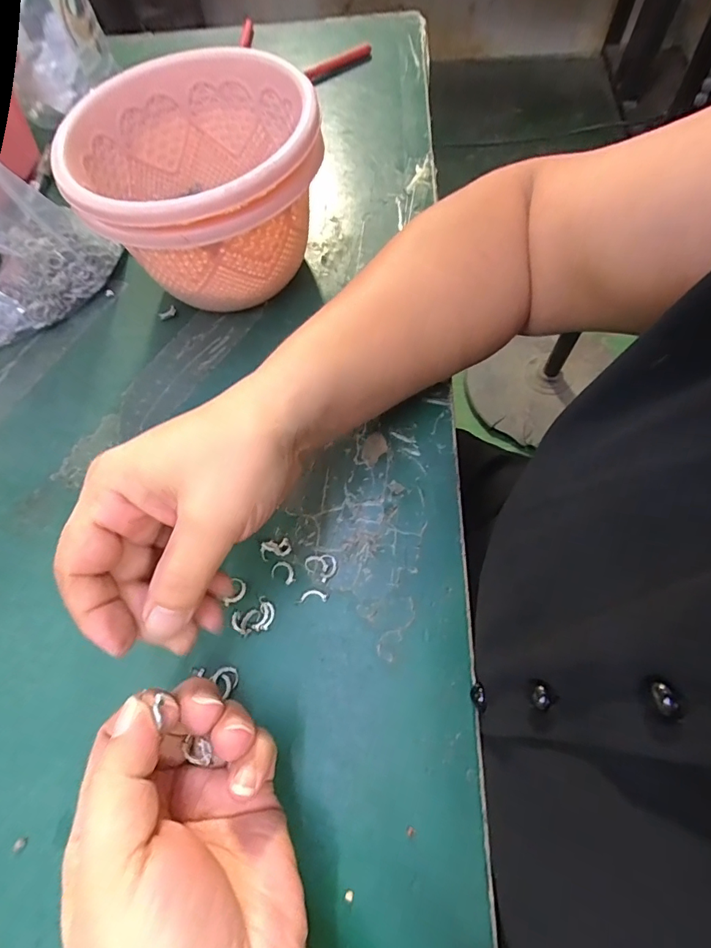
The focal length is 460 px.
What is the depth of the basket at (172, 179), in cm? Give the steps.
Endpoints: (51, 160), (323, 160)
Actual span ≈ 17.6 cm
Apparent span = 323 − 51 = 272 px
Depth = focal length × actual span ÷ apparent span = 460 × 17.6 ÷ 272 = 29.8 cm
